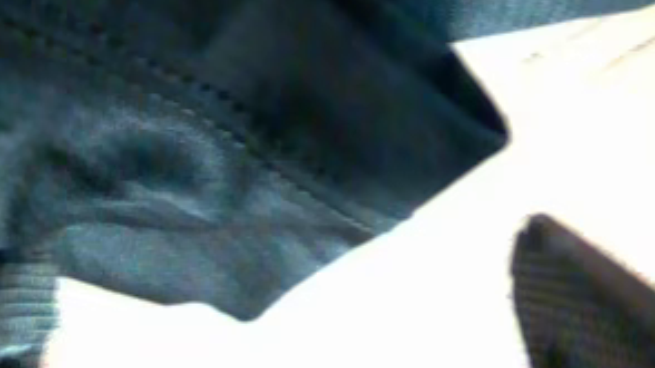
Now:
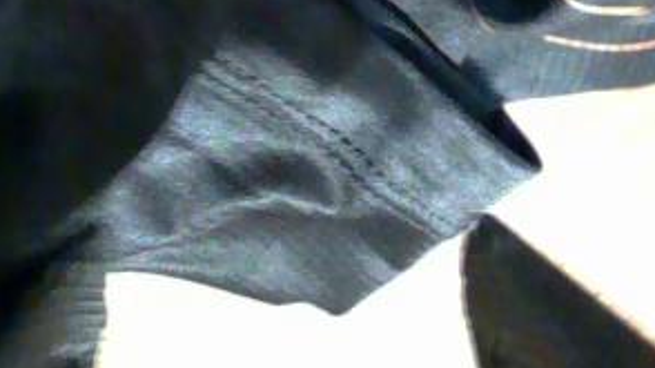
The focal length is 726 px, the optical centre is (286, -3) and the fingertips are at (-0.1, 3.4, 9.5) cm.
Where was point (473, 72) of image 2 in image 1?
[418, 1]
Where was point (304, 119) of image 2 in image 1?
[177, 83]
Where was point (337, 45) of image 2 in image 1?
out of view
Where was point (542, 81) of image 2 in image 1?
[512, 9]
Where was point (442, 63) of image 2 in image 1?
out of view
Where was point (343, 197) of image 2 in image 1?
[238, 183]
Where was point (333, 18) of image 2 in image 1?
out of view
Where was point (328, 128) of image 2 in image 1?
[212, 92]
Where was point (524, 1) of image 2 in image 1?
out of view
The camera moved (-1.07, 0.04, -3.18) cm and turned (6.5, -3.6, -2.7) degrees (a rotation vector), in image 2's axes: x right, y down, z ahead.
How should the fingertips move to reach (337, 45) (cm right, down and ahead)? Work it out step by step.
In image 1: out of view, so can't triangulate
Depth ≈ 10.0 cm
Right of the camera = (x - centre x) · depth / focal length = (337 - 286) · 10.0 / 726 = 0.7 cm
Down from the camera = (y - centre y) · depth / focal length = (45 - (-3)) · 10.0 / 726 = 0.7 cm
Offset = (right, down, depth) - fingertips = (0.7, 0.7, 10.0) - (-0.1, 3.4, 9.5) = (0.8, -2.7, 0.5) cm
Between the fingers? no
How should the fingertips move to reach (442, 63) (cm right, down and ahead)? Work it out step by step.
In image 1: out of view, so can't triangulate
Depth ≈ 10.9 cm
Right of the camera = (x - centre x) · depth / focal length = (442 - 286) · 10.9 / 726 = 2.3 cm
Down from the camera = (y - centre y) · depth / focal length = (63 - (-3)) · 10.9 / 726 = 1.0 cm
Offset = (right, down, depth) - fingertips = (2.3, 1.0, 10.9) - (-0.1, 3.4, 9.5) = (2.4, -2.4, 1.4) cm
Between the fingers? no
